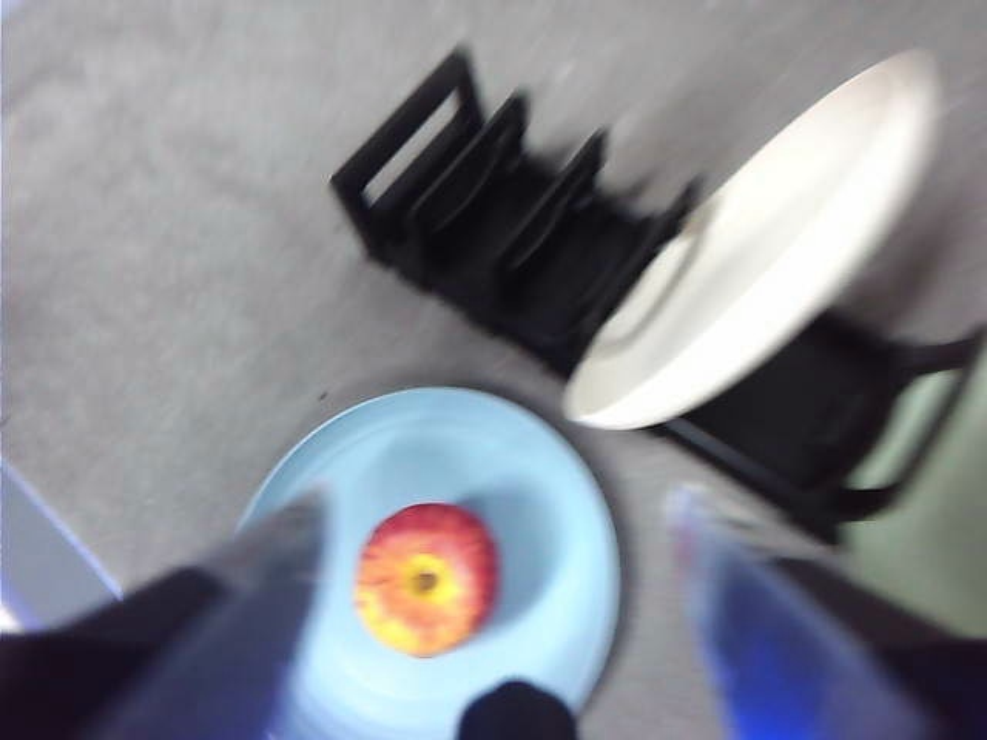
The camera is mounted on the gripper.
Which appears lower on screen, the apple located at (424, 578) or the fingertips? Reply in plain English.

In the photo, the apple located at (424, 578) appears lower than the fingertips.

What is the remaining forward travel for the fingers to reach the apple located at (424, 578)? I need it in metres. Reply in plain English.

Along where the gripper points, the separation between its tips and the apple located at (424, 578) is 0.140 meters.

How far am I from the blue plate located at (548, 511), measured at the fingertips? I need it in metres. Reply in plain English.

The blue plate located at (548, 511) is located 0.250 meters from the end effector's fingertips.

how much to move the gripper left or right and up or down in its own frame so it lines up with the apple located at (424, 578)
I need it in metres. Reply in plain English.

The in-plane displacement from the gripper axis to the apple located at (424, 578) amounts to 0.036 meters left and 0.128 meters down.

